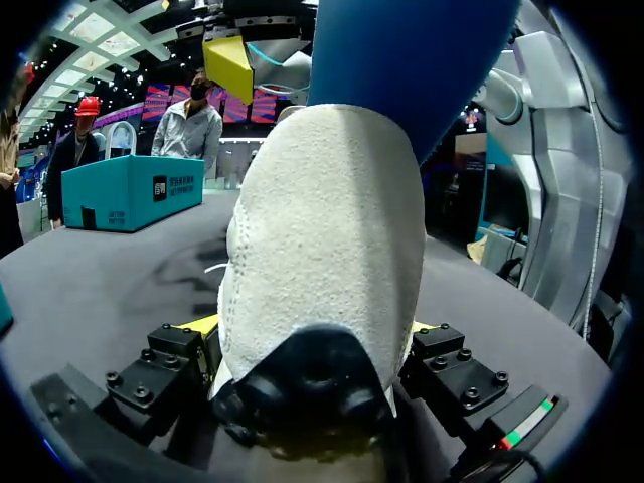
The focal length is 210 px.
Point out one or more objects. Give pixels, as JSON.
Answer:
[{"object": "insole", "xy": [404, 61]}]

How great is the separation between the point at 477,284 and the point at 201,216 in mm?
546

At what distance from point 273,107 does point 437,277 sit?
591.6 centimetres

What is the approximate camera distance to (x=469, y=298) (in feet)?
0.627

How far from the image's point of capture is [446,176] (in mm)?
3873

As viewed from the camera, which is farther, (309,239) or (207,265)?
(207,265)

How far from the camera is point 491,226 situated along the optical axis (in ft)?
3.198

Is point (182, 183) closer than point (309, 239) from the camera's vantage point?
No

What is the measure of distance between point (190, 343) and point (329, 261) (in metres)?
0.058

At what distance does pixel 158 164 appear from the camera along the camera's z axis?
1.101 feet

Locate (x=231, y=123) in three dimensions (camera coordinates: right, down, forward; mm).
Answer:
(-2164, -3074, 4659)

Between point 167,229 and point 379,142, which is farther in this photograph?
point 167,229

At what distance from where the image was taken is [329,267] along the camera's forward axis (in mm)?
52

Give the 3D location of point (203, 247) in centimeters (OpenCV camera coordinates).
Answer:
(-15.8, 0.9, 27.4)

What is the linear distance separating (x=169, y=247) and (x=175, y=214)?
0.245m

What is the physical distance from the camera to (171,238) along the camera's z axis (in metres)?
0.288

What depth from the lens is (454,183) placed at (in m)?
3.647

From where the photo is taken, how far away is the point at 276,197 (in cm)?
5.5
